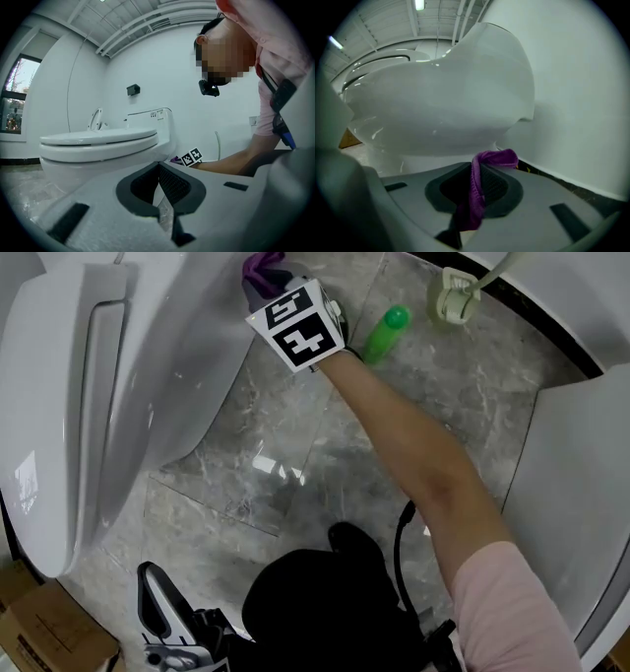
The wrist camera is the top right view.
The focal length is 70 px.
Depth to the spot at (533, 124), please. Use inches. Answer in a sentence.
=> The spot at (533, 124) appears at a camera distance of 12 inches.
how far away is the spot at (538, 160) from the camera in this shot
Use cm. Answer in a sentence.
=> The estimated depth of the spot at (538, 160) from the camera is 26 centimeters.
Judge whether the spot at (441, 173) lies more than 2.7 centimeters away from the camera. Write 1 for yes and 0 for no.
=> 1
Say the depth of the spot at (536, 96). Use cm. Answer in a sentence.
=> The range from the camera to the spot at (536, 96) is 29 centimeters.
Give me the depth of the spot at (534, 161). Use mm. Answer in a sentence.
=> In this image, the depth of the spot at (534, 161) is roughly 283 millimeters.
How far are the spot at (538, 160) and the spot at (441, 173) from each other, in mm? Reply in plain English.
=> Straight-line distance, the spot at (538, 160) to the spot at (441, 173): 409 millimeters.
